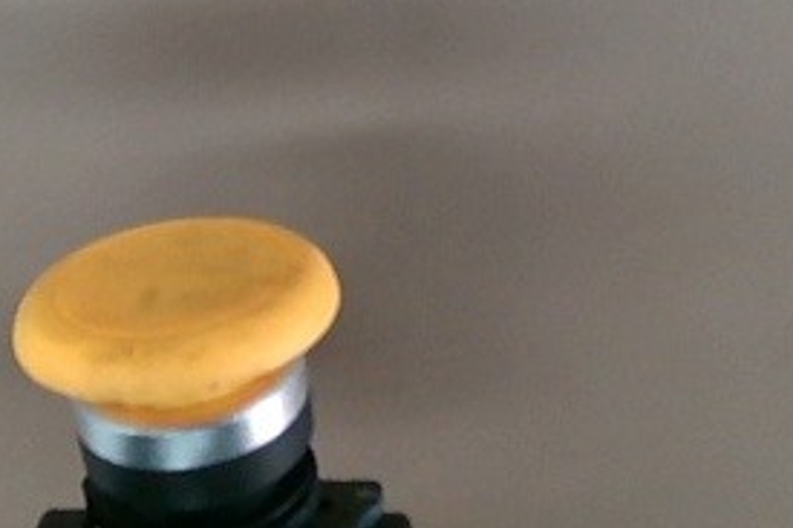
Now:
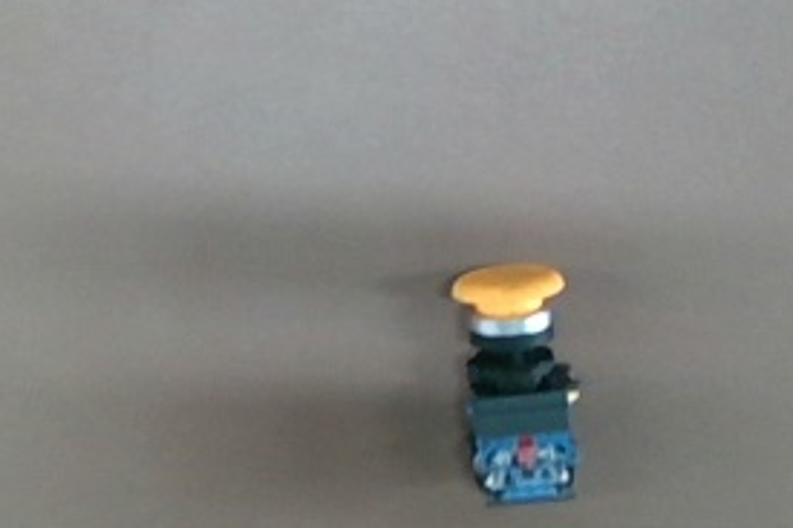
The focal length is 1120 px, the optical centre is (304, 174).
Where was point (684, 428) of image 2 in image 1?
out of view
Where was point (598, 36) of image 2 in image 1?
out of view
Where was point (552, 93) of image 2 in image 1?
out of view
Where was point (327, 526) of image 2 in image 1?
out of view
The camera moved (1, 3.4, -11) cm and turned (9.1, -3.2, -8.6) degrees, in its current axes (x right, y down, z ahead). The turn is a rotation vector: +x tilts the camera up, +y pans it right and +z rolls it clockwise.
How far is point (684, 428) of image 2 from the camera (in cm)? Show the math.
Match in image 1: out of view, so can't triangulate
Estimated depth ≈ 41.3 cm
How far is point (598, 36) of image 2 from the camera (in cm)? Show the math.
Match in image 1: out of view, so can't triangulate
Estimated depth ≈ 40.1 cm
